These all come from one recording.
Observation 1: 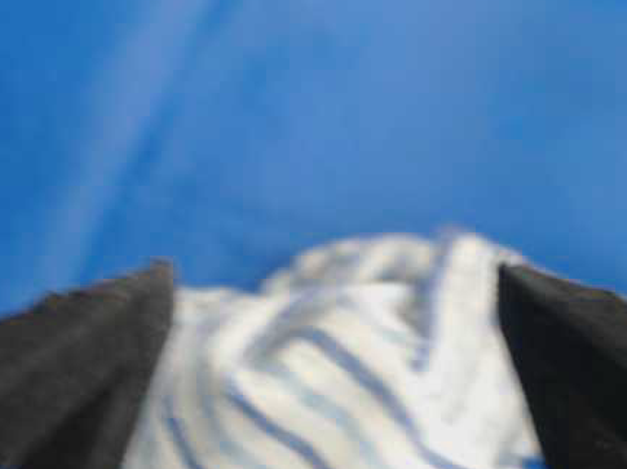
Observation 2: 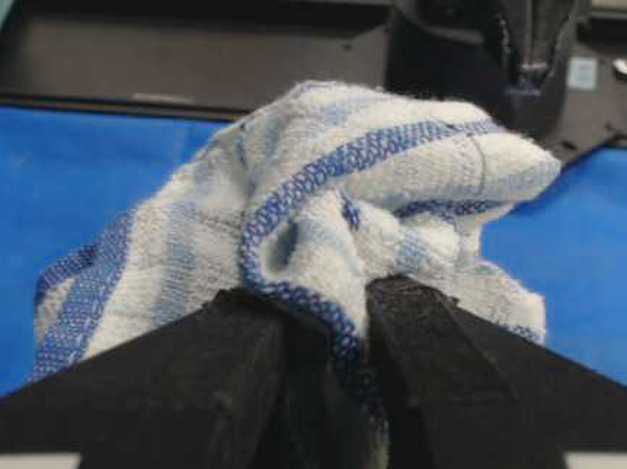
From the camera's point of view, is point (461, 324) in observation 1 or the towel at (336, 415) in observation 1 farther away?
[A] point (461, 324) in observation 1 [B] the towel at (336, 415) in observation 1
A
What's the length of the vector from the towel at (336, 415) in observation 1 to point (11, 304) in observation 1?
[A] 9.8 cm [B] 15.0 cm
B
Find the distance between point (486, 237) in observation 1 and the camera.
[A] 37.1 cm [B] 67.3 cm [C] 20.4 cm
A
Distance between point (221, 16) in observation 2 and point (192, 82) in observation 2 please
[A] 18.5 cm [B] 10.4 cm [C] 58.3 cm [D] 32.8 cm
B
